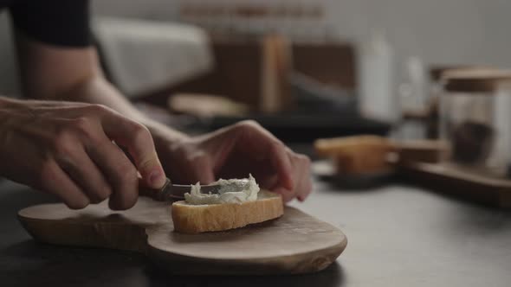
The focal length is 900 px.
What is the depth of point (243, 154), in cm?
84.4
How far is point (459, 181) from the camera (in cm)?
93.9
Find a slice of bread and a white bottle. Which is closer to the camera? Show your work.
Slice of bread: pixel (225, 213), depth ≈ 71.8 cm
White bottle: pixel (378, 79), depth ≈ 192.1 cm
Comparison: 71.8 < 192.1
Answer: slice of bread
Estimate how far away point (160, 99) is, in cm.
251.9
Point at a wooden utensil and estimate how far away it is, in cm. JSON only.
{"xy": [192, 250], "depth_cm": 66.9}
